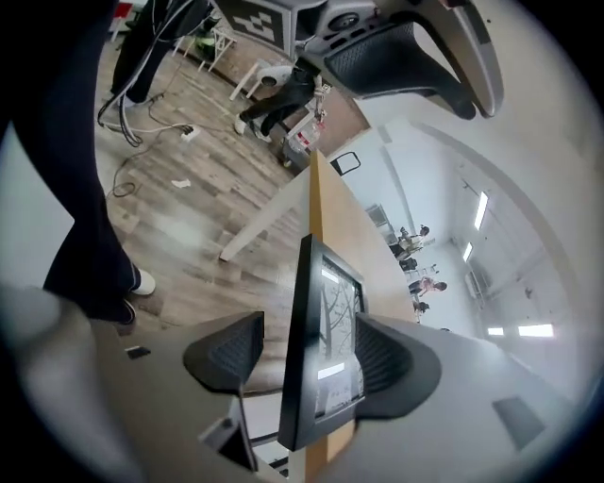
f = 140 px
The range from the camera to the spot at pixel (359, 183) is 3.4 meters.
Behind the spot at pixel (339, 138), at a greater camera distance, sits the spot at pixel (370, 208), by 1.6 meters.
From the lens, the spot at pixel (365, 141) is about 2.5 meters away.
The z-distance from the camera to the spot at pixel (379, 166) is 2.9 meters.
